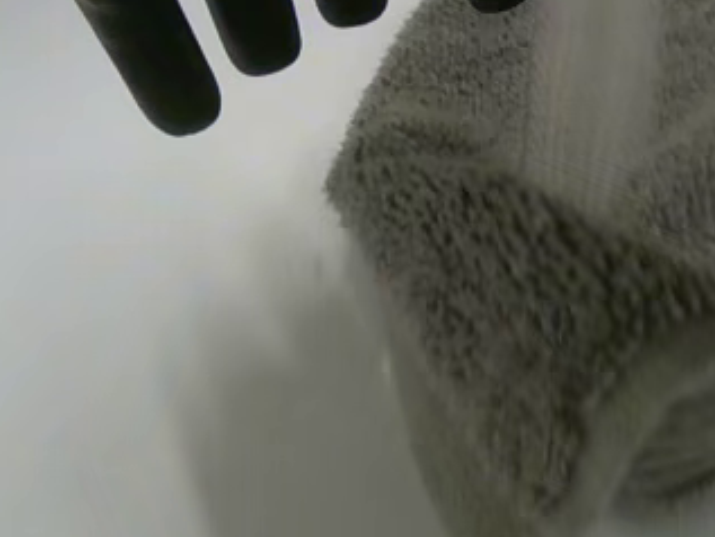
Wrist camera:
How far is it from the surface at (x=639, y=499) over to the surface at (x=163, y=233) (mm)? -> approximately 245 mm
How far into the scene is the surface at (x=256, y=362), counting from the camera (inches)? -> approximately 14.7 in
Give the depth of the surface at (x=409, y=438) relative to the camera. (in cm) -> approximately 33.9 cm
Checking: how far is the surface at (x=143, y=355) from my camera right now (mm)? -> approximately 386 mm
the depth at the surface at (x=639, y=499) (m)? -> approximately 0.307 m
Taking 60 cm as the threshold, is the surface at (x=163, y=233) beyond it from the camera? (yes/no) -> no
